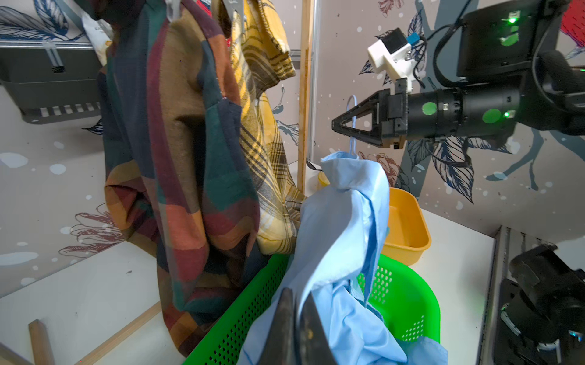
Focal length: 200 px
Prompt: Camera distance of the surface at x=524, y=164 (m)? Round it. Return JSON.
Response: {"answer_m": 0.53}

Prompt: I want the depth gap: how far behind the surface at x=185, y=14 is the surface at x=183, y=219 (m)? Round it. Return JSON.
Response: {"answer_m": 0.07}

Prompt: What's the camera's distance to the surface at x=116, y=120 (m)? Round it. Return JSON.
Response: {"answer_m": 0.32}

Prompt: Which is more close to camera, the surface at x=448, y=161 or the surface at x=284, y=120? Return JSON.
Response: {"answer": "surface at x=448, y=161"}

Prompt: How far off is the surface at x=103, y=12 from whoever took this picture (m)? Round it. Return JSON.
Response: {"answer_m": 0.20}

